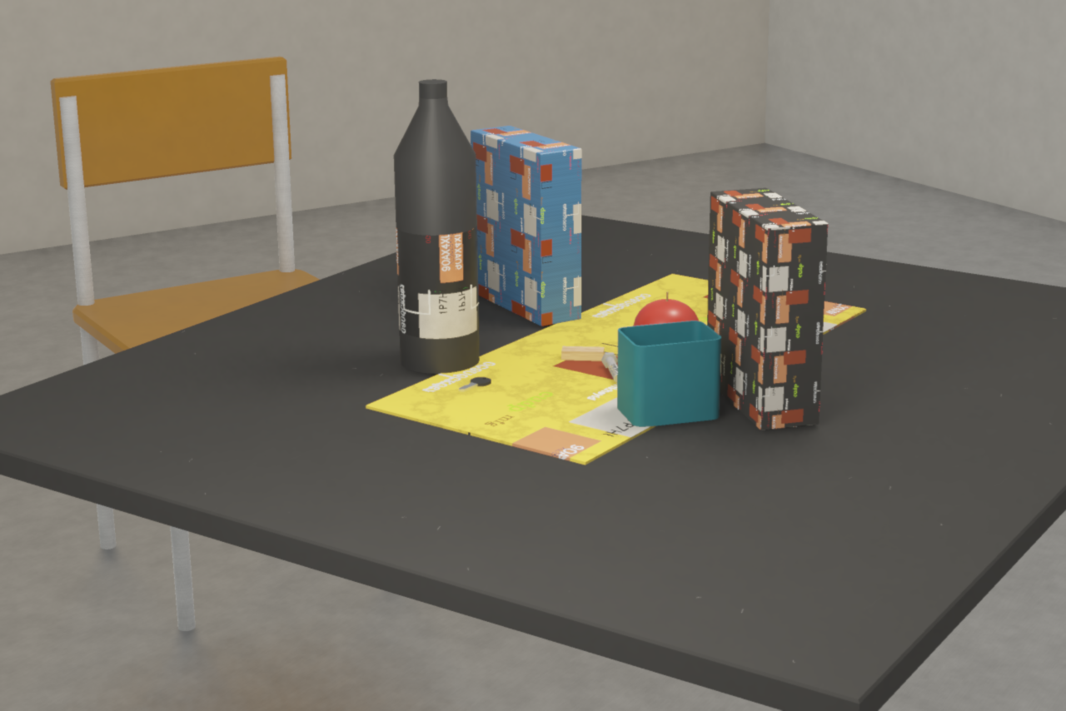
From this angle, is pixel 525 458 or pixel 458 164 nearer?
pixel 525 458

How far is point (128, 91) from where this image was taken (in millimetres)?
3009

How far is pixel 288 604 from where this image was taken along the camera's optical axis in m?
2.98

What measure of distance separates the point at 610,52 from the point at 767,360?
14.753ft

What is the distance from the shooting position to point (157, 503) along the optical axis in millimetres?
1618

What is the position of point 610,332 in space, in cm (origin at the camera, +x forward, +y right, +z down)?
(206.2, 9.1, -2.7)

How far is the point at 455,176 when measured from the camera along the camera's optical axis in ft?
6.12

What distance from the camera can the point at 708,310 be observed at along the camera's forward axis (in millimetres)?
1872

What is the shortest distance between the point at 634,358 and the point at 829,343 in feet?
1.20

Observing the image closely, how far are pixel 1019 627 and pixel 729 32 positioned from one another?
382.4 cm

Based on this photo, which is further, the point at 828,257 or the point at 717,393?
the point at 828,257

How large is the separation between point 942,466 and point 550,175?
60.3cm

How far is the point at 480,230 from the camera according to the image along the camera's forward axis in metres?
2.17

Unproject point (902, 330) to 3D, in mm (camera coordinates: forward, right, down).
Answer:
(2070, 431, -29)

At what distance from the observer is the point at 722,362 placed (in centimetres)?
184.4

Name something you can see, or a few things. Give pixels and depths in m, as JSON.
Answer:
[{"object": "block", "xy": [582, 353], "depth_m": 1.964}, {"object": "key", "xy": [476, 383], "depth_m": 1.886}]

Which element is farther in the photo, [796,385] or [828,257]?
[828,257]

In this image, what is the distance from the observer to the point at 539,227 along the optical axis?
2.05m
